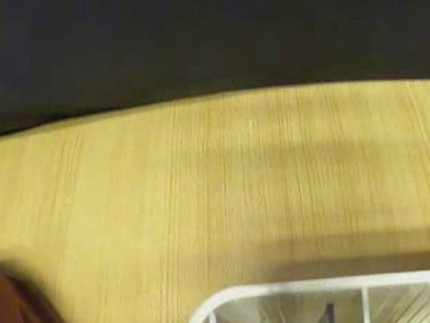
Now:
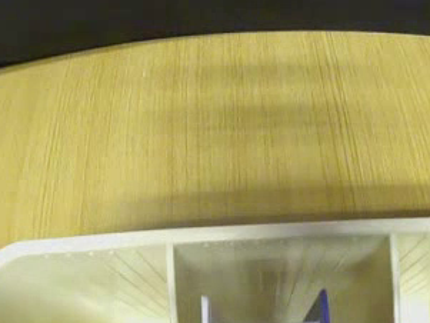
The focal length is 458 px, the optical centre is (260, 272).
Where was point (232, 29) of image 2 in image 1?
[328, 81]
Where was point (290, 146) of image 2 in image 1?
[393, 192]
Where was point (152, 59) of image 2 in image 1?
[256, 109]
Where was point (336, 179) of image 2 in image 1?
out of view
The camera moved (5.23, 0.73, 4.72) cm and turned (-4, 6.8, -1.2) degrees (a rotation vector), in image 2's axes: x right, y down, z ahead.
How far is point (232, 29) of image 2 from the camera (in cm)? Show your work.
Match in image 1: (328, 81)
Lens distortion: too large to triangulate
Depth by eye ~ 38.2 cm
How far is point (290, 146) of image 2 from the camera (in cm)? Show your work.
Match in image 1: (393, 192)
Lens distortion: too large to triangulate
Depth by eye ~ 36.9 cm
